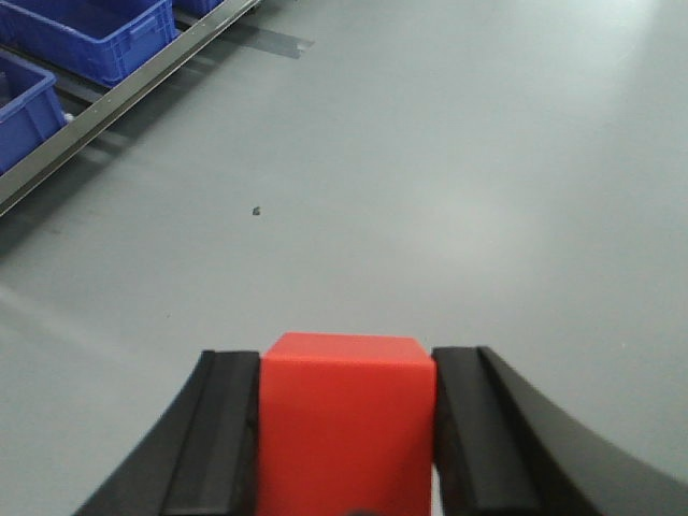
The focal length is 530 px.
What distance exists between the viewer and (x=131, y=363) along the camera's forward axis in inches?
47.40

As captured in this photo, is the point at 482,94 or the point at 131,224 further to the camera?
the point at 482,94

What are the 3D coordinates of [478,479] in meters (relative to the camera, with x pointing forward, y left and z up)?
(0.080, -0.020, -0.036)

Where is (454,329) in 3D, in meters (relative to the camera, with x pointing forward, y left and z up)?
(1.271, -0.260, -0.214)

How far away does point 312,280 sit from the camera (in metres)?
1.381

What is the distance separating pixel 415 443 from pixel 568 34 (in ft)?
7.442

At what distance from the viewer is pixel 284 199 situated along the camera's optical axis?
1586mm

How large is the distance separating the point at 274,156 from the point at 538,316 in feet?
3.084

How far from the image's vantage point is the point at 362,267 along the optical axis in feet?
4.614

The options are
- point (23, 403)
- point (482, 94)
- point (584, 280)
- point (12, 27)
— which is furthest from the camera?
point (482, 94)

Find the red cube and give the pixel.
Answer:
(344,431)

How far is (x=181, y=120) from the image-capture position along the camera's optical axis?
1.827 metres

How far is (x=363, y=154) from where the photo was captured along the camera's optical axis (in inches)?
67.31

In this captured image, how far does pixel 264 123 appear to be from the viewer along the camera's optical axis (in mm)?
1857

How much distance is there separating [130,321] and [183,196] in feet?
1.518

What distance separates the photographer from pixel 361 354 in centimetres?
10.7

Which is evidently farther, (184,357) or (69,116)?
(69,116)

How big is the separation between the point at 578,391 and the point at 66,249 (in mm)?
1339
